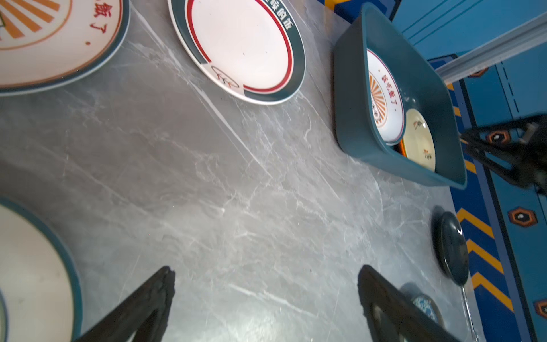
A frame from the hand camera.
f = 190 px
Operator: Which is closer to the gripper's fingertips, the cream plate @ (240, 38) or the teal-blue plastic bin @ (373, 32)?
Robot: the cream plate
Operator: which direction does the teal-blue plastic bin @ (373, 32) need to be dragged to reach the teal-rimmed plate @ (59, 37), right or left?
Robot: left
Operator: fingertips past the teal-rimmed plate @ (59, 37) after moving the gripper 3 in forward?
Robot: no
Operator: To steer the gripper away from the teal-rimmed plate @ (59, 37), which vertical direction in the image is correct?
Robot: down
